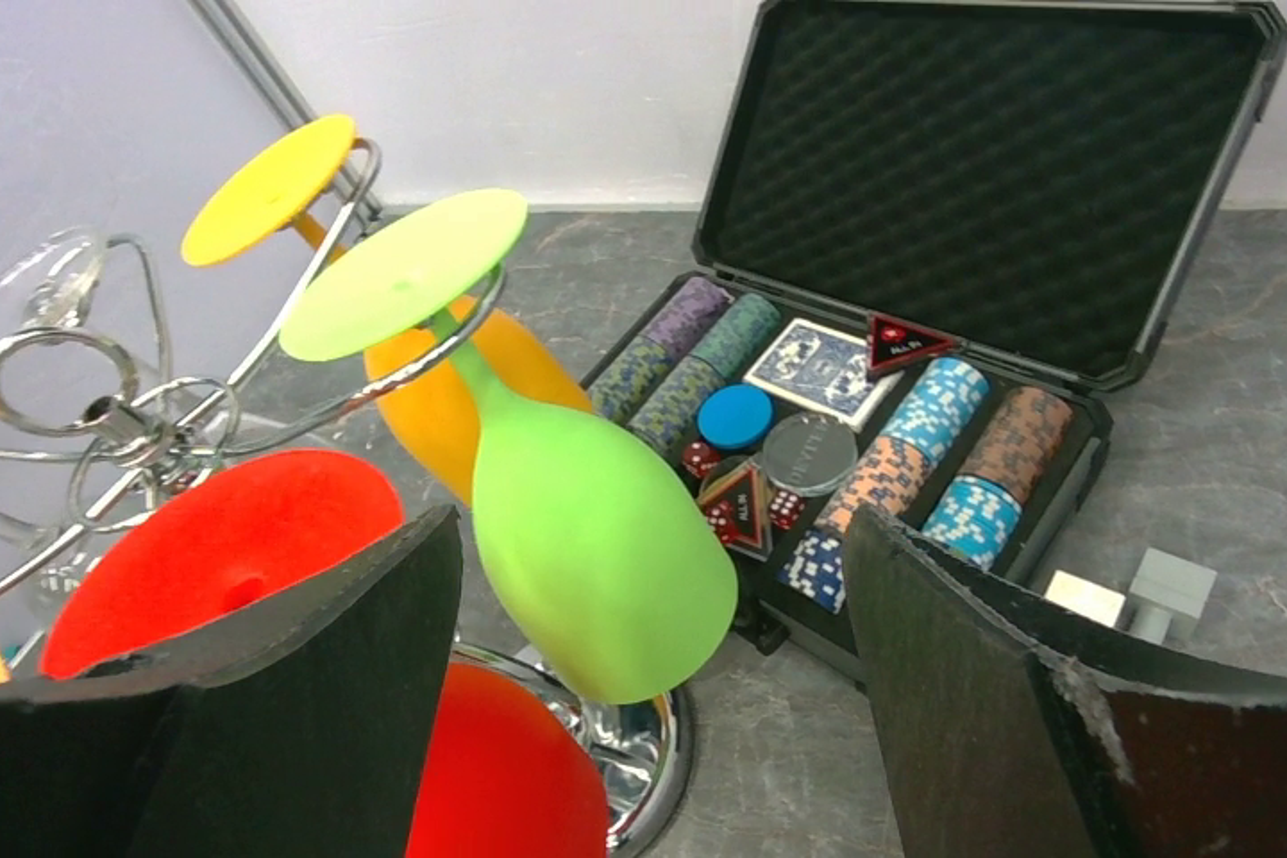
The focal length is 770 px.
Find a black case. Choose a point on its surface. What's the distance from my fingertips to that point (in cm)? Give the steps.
Where the fingertips would meet: at (651, 518), depth: about 15.0 cm
Black case: at (982, 151), depth: about 49.4 cm
Ahead = object depth - fingertip depth = 49.4 - 15.0 = 34.4 cm
Right of the fingertips: about 20.9 cm
Down from the fingertips: about -19.7 cm
Straight-line distance = sqrt(ahead^2 + right^2 + down^2) = sqrt(34.4^2 + 20.9^2 + (-19.7)^2) = 44.8 cm
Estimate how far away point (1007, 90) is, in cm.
48.1
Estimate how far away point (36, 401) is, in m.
0.74
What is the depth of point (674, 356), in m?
0.56
